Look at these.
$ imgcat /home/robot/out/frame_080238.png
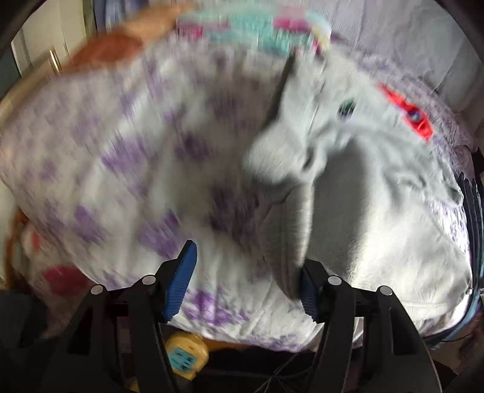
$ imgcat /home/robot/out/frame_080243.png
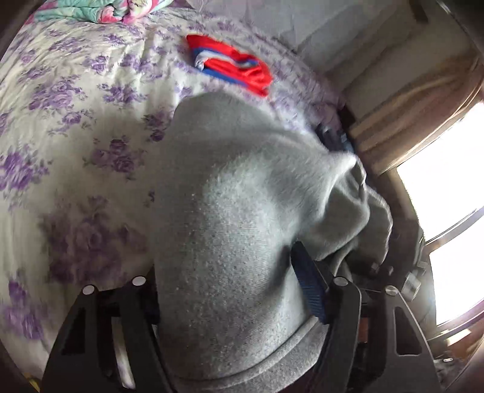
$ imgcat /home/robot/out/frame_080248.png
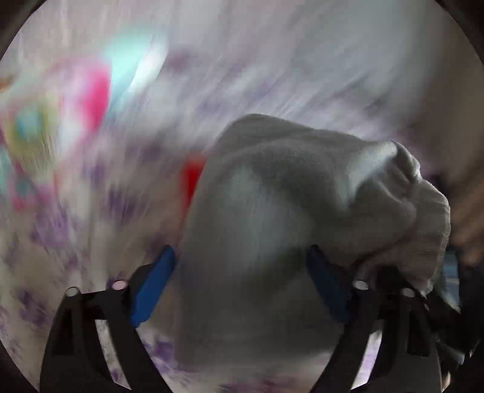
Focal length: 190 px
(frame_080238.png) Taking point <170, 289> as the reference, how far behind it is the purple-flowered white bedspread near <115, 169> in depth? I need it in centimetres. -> ~11.7 centimetres.
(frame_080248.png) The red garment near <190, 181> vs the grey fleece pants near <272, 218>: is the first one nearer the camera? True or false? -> False.
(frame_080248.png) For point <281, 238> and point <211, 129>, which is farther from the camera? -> Point <211, 129>.
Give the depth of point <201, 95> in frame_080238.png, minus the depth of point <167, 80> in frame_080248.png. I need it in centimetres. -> -7.5 centimetres.
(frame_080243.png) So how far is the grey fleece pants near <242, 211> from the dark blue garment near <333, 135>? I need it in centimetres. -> ~66.1 centimetres.
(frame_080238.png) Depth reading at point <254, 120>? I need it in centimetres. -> ~24.3 centimetres.
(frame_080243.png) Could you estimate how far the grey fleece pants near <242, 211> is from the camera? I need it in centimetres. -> ~9.0 centimetres.
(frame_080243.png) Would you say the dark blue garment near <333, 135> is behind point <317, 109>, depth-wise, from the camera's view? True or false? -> False.
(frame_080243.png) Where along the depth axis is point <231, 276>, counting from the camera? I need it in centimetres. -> ~7.9 centimetres.
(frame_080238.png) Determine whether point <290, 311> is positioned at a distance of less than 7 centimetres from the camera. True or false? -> False.
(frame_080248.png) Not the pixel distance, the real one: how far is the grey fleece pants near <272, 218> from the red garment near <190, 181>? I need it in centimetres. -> ~12.3 centimetres.
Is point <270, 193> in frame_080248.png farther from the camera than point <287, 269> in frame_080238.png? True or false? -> True.
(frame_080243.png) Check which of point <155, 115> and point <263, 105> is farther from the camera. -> Point <263, 105>.
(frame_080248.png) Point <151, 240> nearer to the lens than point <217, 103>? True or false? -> True.
